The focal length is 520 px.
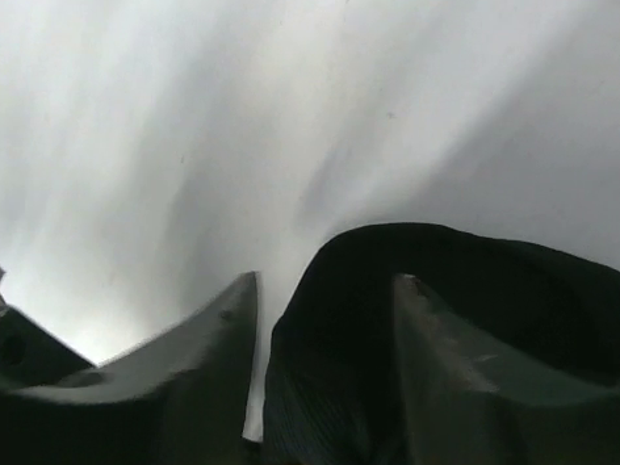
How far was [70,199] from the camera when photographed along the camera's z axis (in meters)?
0.269

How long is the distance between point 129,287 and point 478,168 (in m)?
0.179

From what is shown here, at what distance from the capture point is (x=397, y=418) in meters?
0.148

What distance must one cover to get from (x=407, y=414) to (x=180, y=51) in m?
0.164

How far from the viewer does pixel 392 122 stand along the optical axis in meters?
0.165

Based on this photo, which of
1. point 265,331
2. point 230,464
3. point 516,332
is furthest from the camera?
point 265,331

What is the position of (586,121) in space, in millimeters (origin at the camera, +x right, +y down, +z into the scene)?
(73, -30, 135)

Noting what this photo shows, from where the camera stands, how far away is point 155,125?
226 mm

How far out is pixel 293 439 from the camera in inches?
6.15

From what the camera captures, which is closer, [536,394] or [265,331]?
[536,394]

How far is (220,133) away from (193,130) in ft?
0.047

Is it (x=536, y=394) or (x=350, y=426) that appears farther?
(x=350, y=426)

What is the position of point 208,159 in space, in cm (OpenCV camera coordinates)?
(-4.2, -3.0, 21.3)

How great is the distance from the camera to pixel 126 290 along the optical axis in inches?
10.14

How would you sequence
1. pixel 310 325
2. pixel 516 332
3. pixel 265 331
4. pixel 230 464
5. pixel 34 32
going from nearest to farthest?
pixel 230 464, pixel 516 332, pixel 310 325, pixel 265 331, pixel 34 32

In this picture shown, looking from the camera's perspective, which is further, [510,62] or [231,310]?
[510,62]

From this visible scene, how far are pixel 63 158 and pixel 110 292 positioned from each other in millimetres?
73

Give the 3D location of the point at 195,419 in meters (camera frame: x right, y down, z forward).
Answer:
(-0.019, 0.030, 0.084)

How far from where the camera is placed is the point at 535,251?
138 millimetres

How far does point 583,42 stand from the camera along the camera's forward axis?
0.131 metres

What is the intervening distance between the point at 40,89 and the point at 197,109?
112 mm

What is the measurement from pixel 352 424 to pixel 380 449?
0.011m

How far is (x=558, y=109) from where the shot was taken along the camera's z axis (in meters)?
0.137
